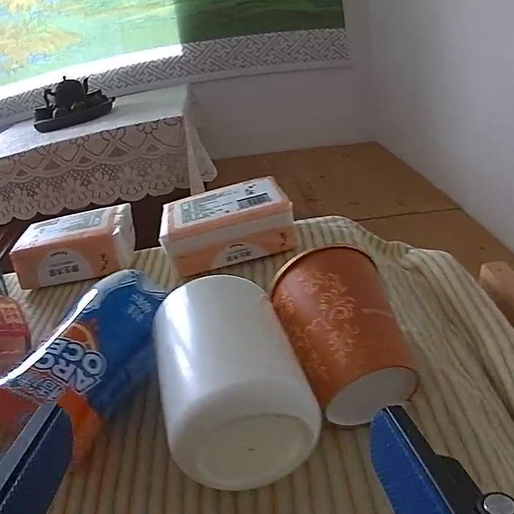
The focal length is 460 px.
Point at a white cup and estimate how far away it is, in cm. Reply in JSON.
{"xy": [244, 420], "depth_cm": 18.7}
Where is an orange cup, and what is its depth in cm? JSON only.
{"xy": [329, 300], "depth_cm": 23.9}
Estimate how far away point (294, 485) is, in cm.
21.4
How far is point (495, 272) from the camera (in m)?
0.382
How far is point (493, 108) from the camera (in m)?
0.901
